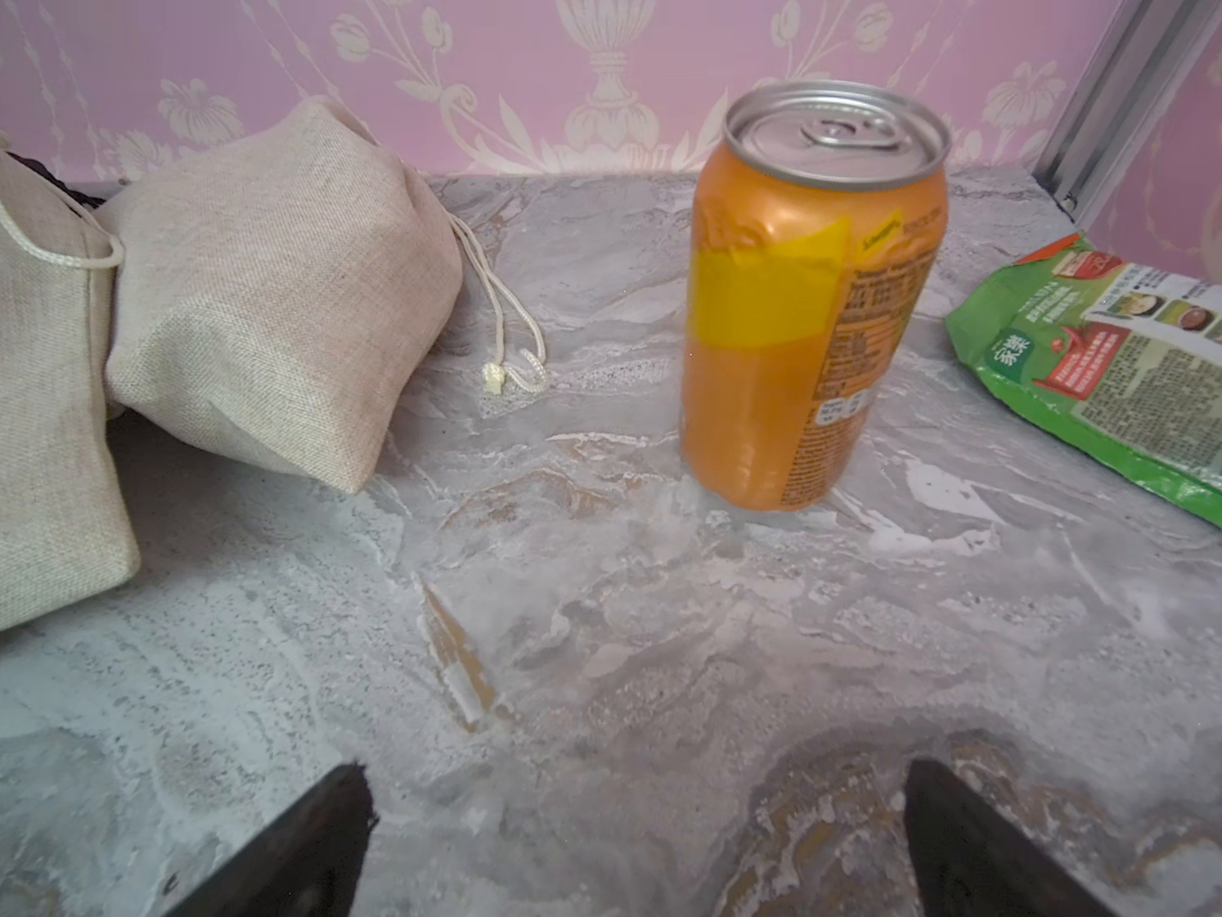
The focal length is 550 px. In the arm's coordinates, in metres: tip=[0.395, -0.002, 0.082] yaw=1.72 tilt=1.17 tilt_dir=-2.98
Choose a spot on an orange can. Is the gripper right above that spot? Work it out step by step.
Orange can: pixel (801, 298)
Going straight down, the gripper lands at: (634, 861)
Error right in the picture ≈ 0.041 m
Error up in the picture ≈ 0.095 m
Picture right, in the arm's axes = (cos(yaw), sin(yaw)) = (cos(1.72), sin(1.72)) = (-0.149, 0.989)
Picture up, in the arm's axes = (-sin(yaw), cos(yaw)) = (-0.989, -0.149)
Move = error right × picture right + error up × picture up = 0.041 × (-0.149, 0.989) + 0.095 × (-0.989, -0.149) = (-0.100, 0.026) m
New position = tip + move = (0.395, -0.002) + (-0.100, 0.026) = (0.295, 0.024) m
Distance to move = √((-0.100)² + 0.026²) = 0.103 m
Lined up (within 0.02 m)? 0.103 ≥ 0.02, so no
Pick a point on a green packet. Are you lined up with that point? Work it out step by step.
Green packet: pixel (1186, 382)
Going straight down, the gripper lands at: (634, 861)
Error right in the picture ≈ 0.216 m
Error up in the picture ≈ 0.147 m
Picture right, in the arm's axes = (cos(yaw), sin(yaw)) = (cos(1.72), sin(1.72)) = (-0.149, 0.989)
Picture up, in the arm's axes = (-sin(yaw), cos(yaw)) = (-0.989, -0.149)
Move = error right × picture right + error up × picture up = 0.216 × (-0.149, 0.989) + 0.147 × (-0.989, -0.149) = (-0.178, 0.192) m
New position = tip + move = (0.395, -0.002) + (-0.178, 0.192) = (0.217, 0.190) m
Distance to move = √((-0.178)² + 0.192²) = 0.262 m
Lined up (within 0.02 m)? 0.262 ≥ 0.02, so no
